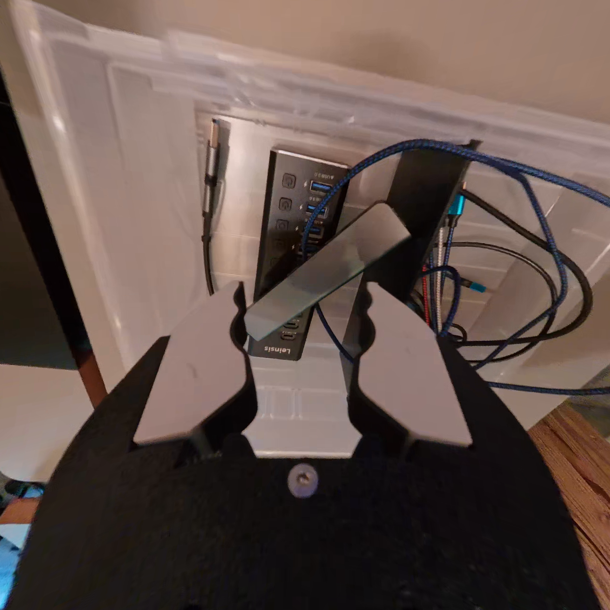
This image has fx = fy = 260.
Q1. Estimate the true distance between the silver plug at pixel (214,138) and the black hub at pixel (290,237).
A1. approximately 2.9 inches

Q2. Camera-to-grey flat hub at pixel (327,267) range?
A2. approximately 6.3 inches

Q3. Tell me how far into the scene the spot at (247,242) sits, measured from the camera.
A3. approximately 7.9 inches

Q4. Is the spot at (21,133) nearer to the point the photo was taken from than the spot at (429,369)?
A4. no

